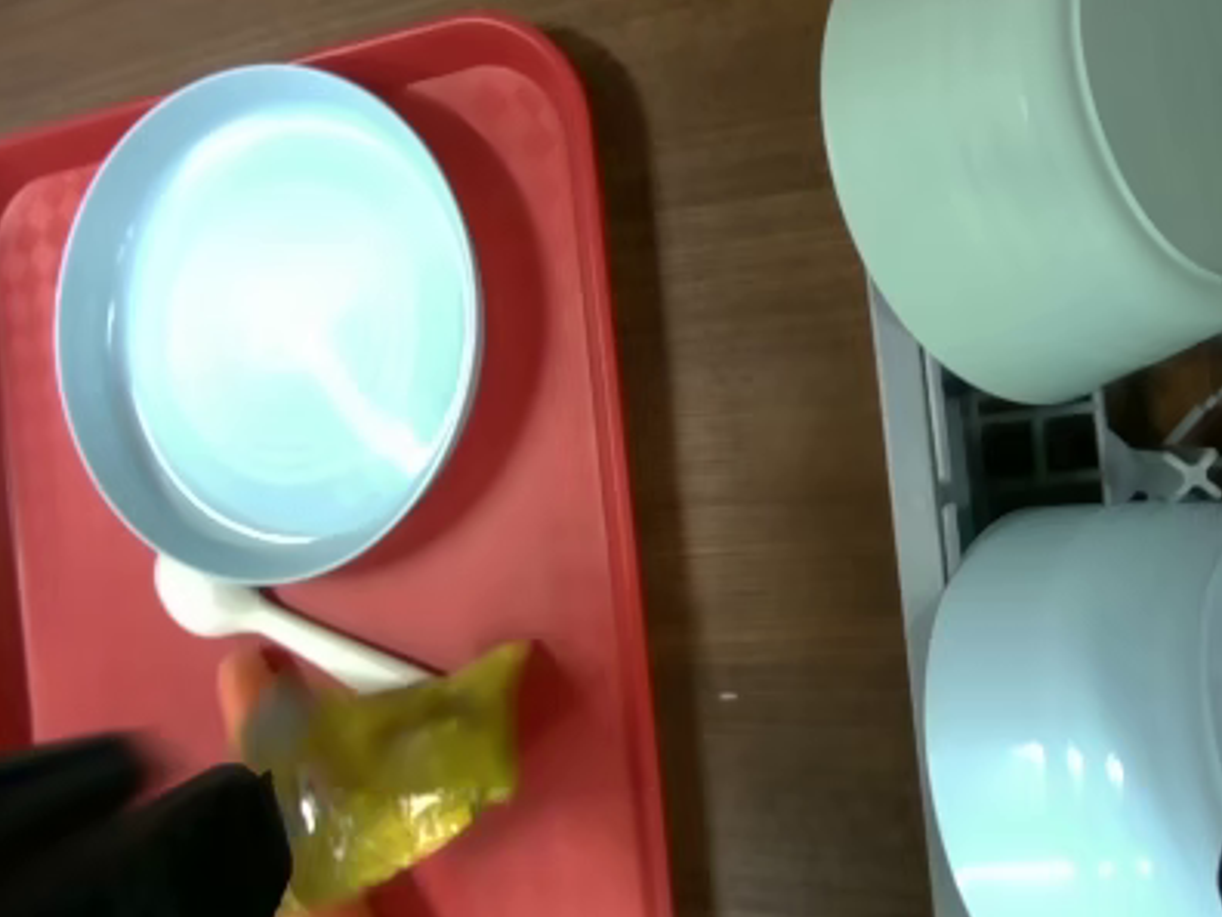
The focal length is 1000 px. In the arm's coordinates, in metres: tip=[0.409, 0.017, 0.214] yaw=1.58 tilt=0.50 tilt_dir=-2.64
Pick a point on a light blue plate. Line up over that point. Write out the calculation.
Light blue plate: at (270, 279)
Where the gripper would land: (888, 622)
Gap right in the image ≈ -0.242 m
Gap up in the image ≈ 0.101 m
Image right, in the arm's axes = (cos(yaw), sin(yaw)) = (cos(1.58), sin(1.58)) = (-0.009, 1.000)
Image up, in the arm's axes = (-sin(yaw), cos(yaw)) = (-1.000, -0.009)
Move = gap right × image right + gap up × image up = -0.242 × (-0.009, 1.000) + 0.101 × (-1.000, -0.009) = (-0.099, -0.243) m
Goal = tip + move = (0.409, 0.017) + (-0.099, -0.243) = (0.310, -0.226) m
Length of the move = √((-0.099)² + (-0.243)²) = 0.262 m
Already lined up (within 0.02 m)? 0.262 ≥ 0.02, so no
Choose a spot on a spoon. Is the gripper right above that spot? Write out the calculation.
Spoon: at (214, 606)
Where the gripper would land: (888, 622)
Gap right in the image ≈ -0.262 m
Gap up in the image ≈ -0.022 m
Image right, in the arm's axes = (cos(yaw), sin(yaw)) = (cos(1.58), sin(1.58)) = (-0.009, 1.000)
Image up, in the arm's axes = (-sin(yaw), cos(yaw)) = (-1.000, -0.009)
Move = gap right × image right + gap up × image up = -0.262 × (-0.009, 1.000) + (-0.022) × (-1.000, -0.009) = (0.024, -0.262) m
Goal = tip + move = (0.409, 0.017) + (0.024, -0.262) = (0.433, -0.245) m
Length of the move = √(0.024² + (-0.262)²) = 0.263 m
Lined up (within 0.02 m)? 0.263 ≥ 0.02, so no
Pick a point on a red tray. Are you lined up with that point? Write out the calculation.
Red tray: at (529, 912)
Where the gripper would land: (888, 622)
Gap right in the image ≈ -0.135 m
Gap up in the image ≈ -0.123 m
Image right, in the arm's axes = (cos(yaw), sin(yaw)) = (cos(1.58), sin(1.58)) = (-0.009, 1.000)
Image up, in the arm's axes = (-sin(yaw), cos(yaw)) = (-1.000, -0.009)
Move = gap right × image right + gap up × image up = -0.135 × (-0.009, 1.000) + (-0.123) × (-1.000, -0.009) = (0.124, -0.134) m
Goal = tip + move = (0.409, 0.017) + (0.124, -0.134) = (0.533, -0.117) m
Length of the move = √(0.124² + (-0.134)²) = 0.183 m
Lined up (within 0.02 m)? 0.183 ≥ 0.02, so no
